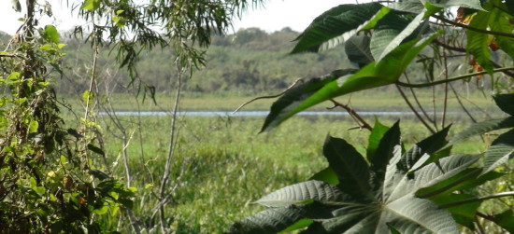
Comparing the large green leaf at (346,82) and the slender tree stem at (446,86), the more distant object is the slender tree stem.
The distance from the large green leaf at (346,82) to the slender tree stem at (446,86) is 3.2 feet.
